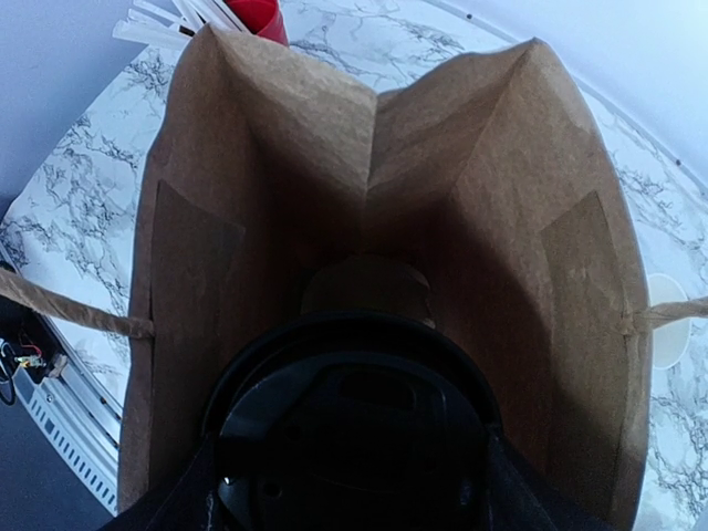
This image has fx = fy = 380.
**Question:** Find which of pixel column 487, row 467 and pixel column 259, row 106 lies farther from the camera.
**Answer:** Pixel column 259, row 106

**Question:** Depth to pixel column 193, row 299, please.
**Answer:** 10.2 centimetres

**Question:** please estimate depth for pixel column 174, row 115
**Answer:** 9.2 centimetres

